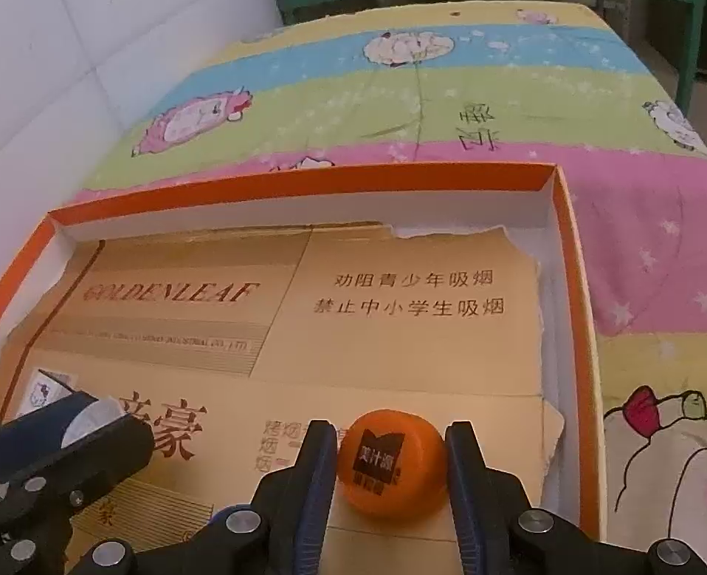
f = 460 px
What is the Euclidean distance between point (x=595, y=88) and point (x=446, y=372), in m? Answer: roughly 0.260 metres
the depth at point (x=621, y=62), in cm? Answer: roughly 30.5 centimetres
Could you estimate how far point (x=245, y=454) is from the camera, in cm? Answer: roughly 14.2 centimetres
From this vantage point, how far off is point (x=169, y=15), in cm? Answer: roughly 47.5 centimetres
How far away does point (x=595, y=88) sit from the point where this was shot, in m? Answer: roughly 0.275 metres
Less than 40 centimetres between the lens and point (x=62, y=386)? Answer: yes
